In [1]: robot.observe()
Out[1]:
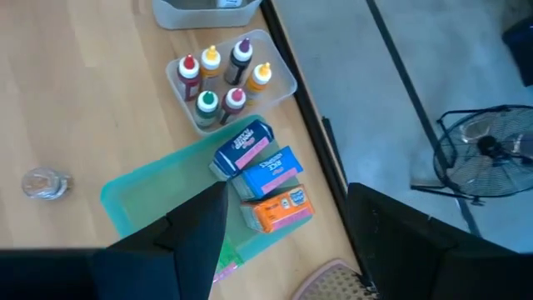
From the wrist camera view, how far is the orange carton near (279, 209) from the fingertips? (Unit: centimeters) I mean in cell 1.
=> 24.0 cm
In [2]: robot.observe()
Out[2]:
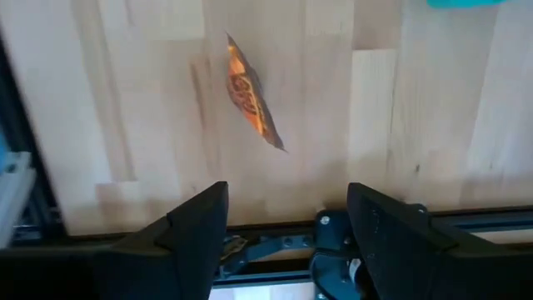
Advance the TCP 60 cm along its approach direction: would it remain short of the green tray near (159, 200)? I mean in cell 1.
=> no
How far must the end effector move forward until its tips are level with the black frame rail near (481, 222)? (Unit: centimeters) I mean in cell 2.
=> 17.1 cm
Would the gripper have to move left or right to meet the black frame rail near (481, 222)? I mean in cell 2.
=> right
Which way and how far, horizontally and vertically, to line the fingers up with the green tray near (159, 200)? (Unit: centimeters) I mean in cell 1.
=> left: 17.6 cm, then down: 16.9 cm
